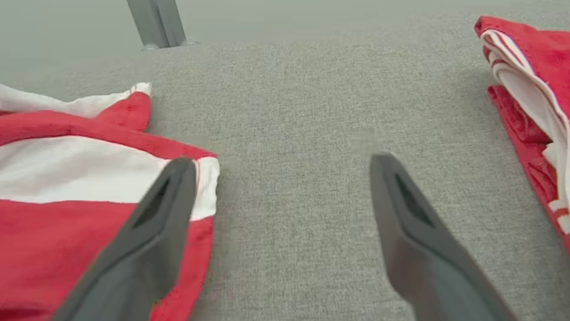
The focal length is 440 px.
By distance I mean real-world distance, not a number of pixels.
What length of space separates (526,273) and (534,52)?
4.87 inches

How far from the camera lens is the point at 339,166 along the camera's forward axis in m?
0.242

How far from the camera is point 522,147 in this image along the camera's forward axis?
23.4 centimetres

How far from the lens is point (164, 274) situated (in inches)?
3.41

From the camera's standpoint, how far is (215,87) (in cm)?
32.3

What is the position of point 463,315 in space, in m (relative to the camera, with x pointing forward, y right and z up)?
(0.073, 0.028, -0.025)

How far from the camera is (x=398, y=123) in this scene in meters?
0.265

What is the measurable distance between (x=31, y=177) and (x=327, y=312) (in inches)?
5.90

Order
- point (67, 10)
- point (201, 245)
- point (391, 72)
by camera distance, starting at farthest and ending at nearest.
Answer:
point (67, 10) → point (391, 72) → point (201, 245)

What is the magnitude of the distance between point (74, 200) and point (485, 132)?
21.9 cm

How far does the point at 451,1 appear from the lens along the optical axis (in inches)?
27.08

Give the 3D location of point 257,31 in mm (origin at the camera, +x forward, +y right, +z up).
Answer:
(711, -46, 211)

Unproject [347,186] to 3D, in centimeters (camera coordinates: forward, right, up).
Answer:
(23.0, 3.2, -1.3)

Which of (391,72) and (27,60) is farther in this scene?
(27,60)

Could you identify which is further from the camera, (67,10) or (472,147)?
(67,10)

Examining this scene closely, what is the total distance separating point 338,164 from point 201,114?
10.6cm

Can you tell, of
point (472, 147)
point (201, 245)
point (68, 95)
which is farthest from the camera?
point (68, 95)

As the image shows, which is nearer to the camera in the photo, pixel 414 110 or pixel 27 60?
pixel 414 110

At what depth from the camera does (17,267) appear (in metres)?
0.180

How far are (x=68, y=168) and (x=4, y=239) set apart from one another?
0.042 meters

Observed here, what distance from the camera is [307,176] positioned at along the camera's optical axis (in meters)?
0.239

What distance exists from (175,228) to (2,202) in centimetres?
15.5

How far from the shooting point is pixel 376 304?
18.2 centimetres
